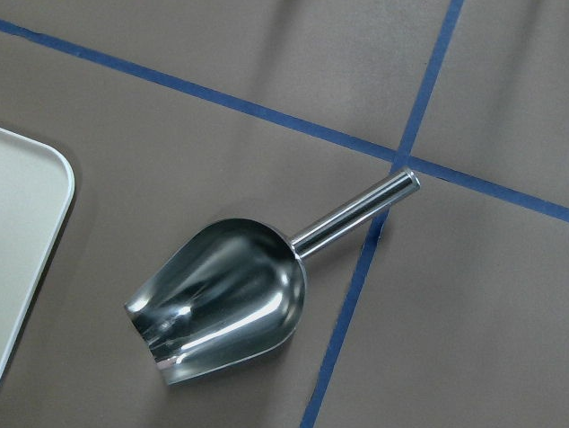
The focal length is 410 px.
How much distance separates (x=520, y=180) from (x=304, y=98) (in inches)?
7.12

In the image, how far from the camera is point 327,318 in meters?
0.33

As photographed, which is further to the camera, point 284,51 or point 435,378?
point 284,51

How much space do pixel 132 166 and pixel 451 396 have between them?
312 millimetres

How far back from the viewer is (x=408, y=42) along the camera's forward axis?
33.6 cm

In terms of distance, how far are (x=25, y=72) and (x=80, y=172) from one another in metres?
0.10

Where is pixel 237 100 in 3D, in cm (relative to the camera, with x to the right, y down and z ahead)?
(-3.9, -9.4, 34.3)

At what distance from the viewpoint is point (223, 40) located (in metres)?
0.35

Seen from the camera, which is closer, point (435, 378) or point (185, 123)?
point (435, 378)

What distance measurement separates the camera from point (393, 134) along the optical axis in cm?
33.2

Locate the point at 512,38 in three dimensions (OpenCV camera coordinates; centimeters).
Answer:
(18.3, -14.0, 33.0)

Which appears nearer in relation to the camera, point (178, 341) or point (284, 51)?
point (178, 341)

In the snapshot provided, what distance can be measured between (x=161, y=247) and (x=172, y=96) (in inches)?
4.97

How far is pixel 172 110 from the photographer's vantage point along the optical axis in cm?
34.7

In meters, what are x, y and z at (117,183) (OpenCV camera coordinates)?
(-0.140, -0.025, 0.346)

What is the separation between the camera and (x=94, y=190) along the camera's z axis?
34.7 centimetres

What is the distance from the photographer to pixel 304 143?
0.34 meters

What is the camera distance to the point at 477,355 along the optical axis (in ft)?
1.03

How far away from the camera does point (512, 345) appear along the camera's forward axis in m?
0.31

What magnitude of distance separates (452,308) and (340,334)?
0.289ft

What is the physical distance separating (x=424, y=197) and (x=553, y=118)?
11.8cm
